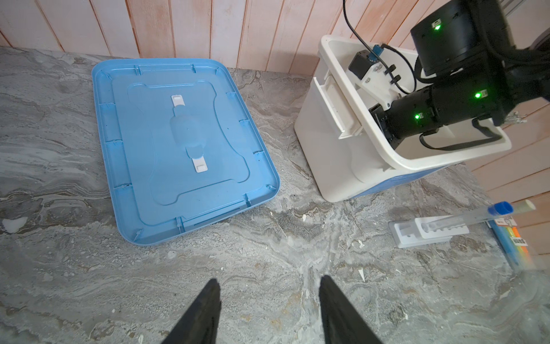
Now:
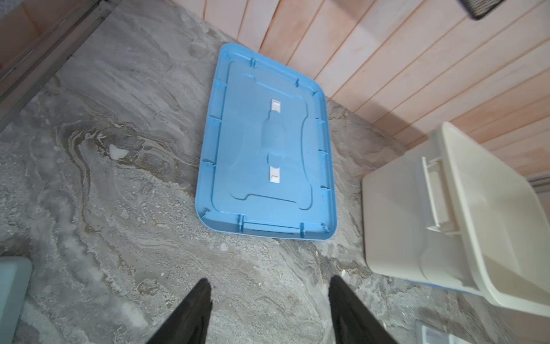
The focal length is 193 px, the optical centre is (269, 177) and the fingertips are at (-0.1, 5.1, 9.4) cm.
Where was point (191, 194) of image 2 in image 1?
[116, 224]
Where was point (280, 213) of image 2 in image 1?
[219, 196]
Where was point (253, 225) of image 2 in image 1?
[194, 220]
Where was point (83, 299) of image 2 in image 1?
out of view
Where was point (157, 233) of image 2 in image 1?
[93, 277]
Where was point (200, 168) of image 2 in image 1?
[114, 196]
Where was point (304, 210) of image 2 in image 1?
[243, 181]
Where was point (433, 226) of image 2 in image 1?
[341, 133]
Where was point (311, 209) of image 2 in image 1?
[251, 178]
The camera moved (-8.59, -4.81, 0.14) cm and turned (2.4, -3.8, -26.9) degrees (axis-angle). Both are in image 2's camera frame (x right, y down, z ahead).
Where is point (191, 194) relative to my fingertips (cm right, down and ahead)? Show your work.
Same point in image 1: (116, 224)
Lens distortion: small
Corrected for the turn = (116, 224) rotated by (-2.4, 3.8, 26.9) degrees = (129, 161)
Disparity in x = 129 - 191 = -62 px
Pixels from centre = 129 - 269 = -140 px
Depth = (focal length × move right - pixels from centre × move ahead) / disparity = (193 × (-8.59) - (-140) × 0.14) / (-62) = (-1657.87 - (-19.6)) / (-62) = -1638.27 / (-62) = 26.4 cm
Right of the camera ≈ -10.8 cm
Down from the camera ≈ 2.2 cm
Offset = (right, down, depth) - fingertips = (-10.8, 2.2, 26.4) - (-0.1, 5.1, 9.4) = (-10.7, -2.9, 17.0) cm
Between the fingers? no
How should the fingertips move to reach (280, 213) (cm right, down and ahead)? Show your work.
Same point in image 1: (219, 196)
Lens distortion: small
Corrected for the turn = (219, 196) rotated by (-2.4, 3.8, 26.9) degrees = (227, 182)
Disparity in x = 227 - 280 = -53 px
Pixels from centre = 227 - 269 = -42 px
Depth = (focal length × move right - pixels from centre × move ahead) / disparity = (193 × (-8.59) - (-42) × 0.14) / (-53) = (-1657.87 - (-5.88)) / (-53) = -1651.99 / (-53) = 31.2 cm
Right of the camera ≈ 1.8 cm
Down from the camera ≈ 5.4 cm
Offset = (right, down, depth) - fingertips = (1.8, 5.4, 31.2) - (-0.1, 5.1, 9.4) = (1.9, 0.3, 21.8) cm
Between the fingers? no
